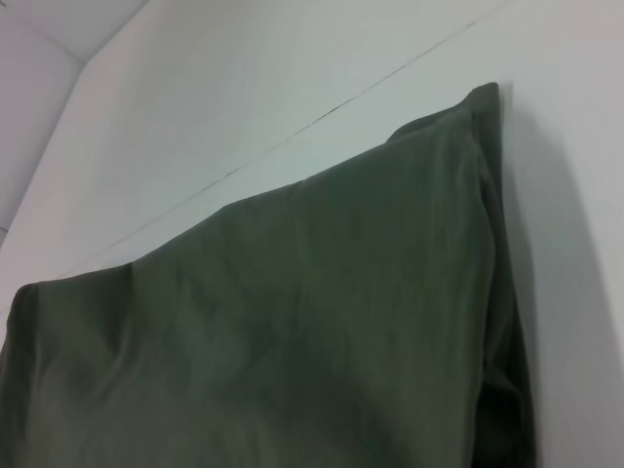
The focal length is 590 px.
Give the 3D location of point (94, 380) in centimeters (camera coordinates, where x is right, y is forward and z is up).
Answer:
(-17.7, 47.3, -11.4)

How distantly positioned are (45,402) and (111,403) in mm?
121

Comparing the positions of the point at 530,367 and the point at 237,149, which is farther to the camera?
the point at 237,149

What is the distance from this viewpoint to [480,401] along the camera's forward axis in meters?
0.23

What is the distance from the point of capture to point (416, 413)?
0.25 meters

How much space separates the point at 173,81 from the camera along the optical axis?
2.450 feet

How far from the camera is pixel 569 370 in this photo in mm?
222

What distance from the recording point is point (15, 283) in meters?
0.79

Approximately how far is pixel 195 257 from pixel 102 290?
14.6 centimetres

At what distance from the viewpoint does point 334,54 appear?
482mm

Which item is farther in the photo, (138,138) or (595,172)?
(138,138)

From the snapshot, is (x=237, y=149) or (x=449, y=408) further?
(x=237, y=149)

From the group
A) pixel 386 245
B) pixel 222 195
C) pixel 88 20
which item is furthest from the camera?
pixel 88 20

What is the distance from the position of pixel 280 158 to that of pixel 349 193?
0.371 ft

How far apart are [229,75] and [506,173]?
40.2cm

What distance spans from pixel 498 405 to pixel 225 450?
0.520 ft

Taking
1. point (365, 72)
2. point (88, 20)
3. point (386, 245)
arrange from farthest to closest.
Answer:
point (88, 20), point (365, 72), point (386, 245)

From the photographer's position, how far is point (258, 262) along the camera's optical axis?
1.292 ft

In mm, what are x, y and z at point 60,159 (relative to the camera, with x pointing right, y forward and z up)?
(-412, 957, 125)

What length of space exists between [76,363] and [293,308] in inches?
10.50

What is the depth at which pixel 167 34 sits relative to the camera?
88.3 centimetres

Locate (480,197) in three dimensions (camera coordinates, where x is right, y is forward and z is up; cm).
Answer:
(7.8, 28.5, 1.9)

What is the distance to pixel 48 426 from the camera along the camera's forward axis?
49.0 centimetres
